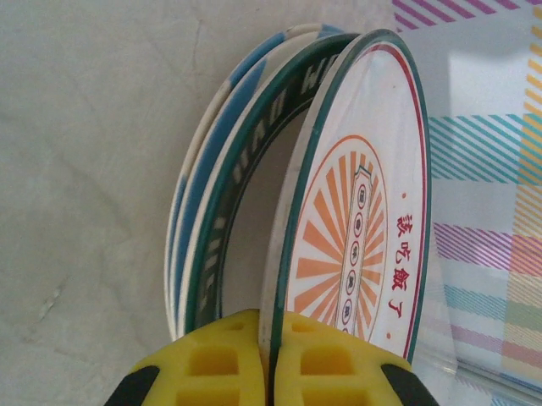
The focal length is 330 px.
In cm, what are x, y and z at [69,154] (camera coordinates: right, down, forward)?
(-5.4, -1.4, 9.0)

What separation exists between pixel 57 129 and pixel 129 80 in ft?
0.083

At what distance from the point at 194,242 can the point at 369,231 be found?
0.115 meters

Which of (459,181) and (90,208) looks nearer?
(90,208)

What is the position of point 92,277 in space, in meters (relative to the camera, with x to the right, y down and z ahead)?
(-0.052, 0.022, 0.099)

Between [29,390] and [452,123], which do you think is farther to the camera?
[452,123]

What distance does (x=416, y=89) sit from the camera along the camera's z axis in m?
0.176

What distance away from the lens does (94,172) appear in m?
0.095

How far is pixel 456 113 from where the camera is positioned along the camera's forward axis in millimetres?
297

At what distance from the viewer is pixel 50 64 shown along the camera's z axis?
0.274 feet

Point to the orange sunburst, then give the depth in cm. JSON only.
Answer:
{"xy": [356, 237], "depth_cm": 16.3}

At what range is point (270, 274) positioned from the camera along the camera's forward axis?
0.072m

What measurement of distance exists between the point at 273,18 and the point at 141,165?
87mm

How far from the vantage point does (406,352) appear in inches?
8.36

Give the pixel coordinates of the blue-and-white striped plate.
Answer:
(209, 160)

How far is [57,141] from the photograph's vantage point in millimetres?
87

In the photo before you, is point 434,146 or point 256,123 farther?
point 434,146

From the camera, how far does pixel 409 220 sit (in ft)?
0.707

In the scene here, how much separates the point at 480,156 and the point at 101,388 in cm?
35.4
